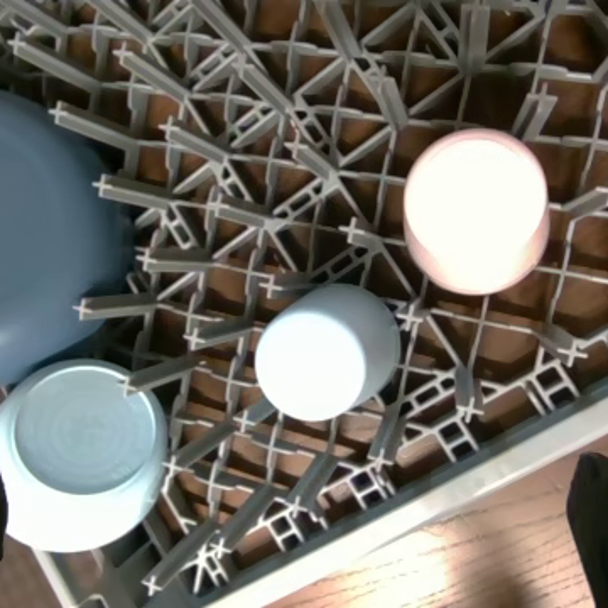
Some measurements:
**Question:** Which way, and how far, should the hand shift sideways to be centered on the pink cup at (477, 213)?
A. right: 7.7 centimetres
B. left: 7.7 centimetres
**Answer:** A

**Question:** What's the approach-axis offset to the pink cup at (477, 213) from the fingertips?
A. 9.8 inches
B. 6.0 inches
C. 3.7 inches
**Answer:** B

